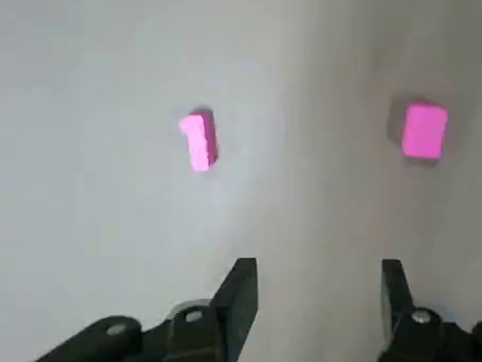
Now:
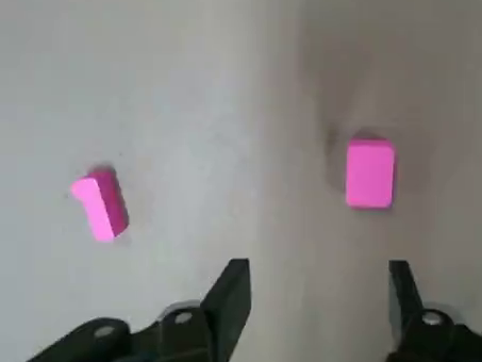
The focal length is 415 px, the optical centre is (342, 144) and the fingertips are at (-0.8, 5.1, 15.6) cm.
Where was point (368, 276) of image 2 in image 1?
[411, 229]
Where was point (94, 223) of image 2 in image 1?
[192, 153]
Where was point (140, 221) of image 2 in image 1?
[228, 157]
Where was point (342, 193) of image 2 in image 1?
[397, 145]
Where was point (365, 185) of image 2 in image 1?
[418, 140]
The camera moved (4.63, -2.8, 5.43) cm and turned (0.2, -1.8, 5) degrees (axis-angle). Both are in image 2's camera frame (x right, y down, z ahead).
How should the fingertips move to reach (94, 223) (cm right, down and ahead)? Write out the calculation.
In image 1: (192, 153)
Lens distortion: small
Corrected for the turn = (192, 153) rotated by (-0.2, 1.8, -5) degrees = (208, 167)
Parallax in x = 208 - 94 = 114 px
Pixels from centre = 208 - 342 = -134 px
Depth = (focal length * move right - pixels from centre * move ahead) / parallax = (415 * 4.63 - (-134) * 5.43) / 114 = (1921.45 - (-727.62)) / 114 = 2649.07 / 114 = 23.2 cm
Right of the camera ~ -14.1 cm
Down from the camera ~ 4.5 cm
From the fingertips = (right, down, depth) - fingertips = (-14.1, 4.5, 23.2) - (-0.8, 5.1, 15.6) = (-13.3, -0.6, 7.6) cm
Would closing now pinch that exact spot? no
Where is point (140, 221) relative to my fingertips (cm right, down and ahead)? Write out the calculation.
In image 1: (228, 157)
Lens distortion: small
Corrected for the turn = (228, 157) rotated by (-0.2, 1.8, -5) degrees = (243, 168)
Parallax in x = 243 - 140 = 103 px
Pixels from centre = 243 - 342 = -99 px
Depth = (focal length * move right - pixels from centre * move ahead) / parallax = (415 * 4.63 - (-99) * 5.43) / 103 = (1921.45 - (-537.57)) / 103 = 2459.02 / 103 = 23.9 cm
Right of the camera = (x - centre x) * depth / focal length = (140 - 342) * 23.9 / 415 = -11.6 cm
Down from the camera = (y - centre y) * depth / focal length = (221 - 144) * 23.9 / 415 = 4.4 cm
From the fingertips = (right, down, depth) - fingertips = (-11.6, 4.4, 23.9) - (-0.8, 5.1, 15.6) = (-10.8, -0.7, 8.3) cm
Would closing now pinch that exact spot? no
